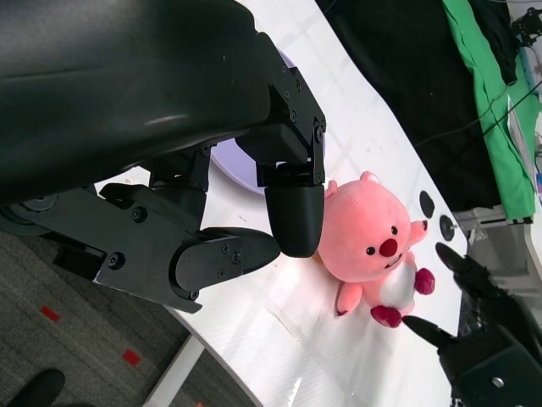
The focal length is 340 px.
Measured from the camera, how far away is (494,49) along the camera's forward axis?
115.6 centimetres

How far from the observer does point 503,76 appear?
117.4 cm

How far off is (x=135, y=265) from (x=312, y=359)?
350 mm

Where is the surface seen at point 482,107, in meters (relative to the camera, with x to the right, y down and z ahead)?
(0.572, -0.267, 0.921)

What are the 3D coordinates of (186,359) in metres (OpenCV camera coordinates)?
(-0.261, 0.456, 0.979)

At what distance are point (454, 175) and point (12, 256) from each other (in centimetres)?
124.3

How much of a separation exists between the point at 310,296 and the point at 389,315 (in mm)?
106

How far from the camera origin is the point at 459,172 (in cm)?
105.3

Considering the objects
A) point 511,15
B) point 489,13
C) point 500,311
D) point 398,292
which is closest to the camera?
point 500,311

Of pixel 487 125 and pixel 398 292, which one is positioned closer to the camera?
pixel 398 292

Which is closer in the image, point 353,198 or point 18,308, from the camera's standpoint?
point 353,198

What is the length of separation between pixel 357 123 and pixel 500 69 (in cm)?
91.6

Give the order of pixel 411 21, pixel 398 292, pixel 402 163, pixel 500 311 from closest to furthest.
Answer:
pixel 500 311 < pixel 398 292 < pixel 402 163 < pixel 411 21

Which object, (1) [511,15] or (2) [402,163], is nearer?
(2) [402,163]

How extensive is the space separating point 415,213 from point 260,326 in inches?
17.53

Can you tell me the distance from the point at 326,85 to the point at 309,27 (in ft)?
0.33

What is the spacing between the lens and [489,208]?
3.508ft

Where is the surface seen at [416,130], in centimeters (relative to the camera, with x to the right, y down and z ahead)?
(44.2, -23.1, 105.2)

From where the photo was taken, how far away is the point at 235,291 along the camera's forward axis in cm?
33.5

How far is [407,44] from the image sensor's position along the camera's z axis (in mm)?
906

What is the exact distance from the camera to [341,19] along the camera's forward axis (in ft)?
2.98

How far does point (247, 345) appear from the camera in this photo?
33.1 cm

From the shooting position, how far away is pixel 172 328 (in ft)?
3.27
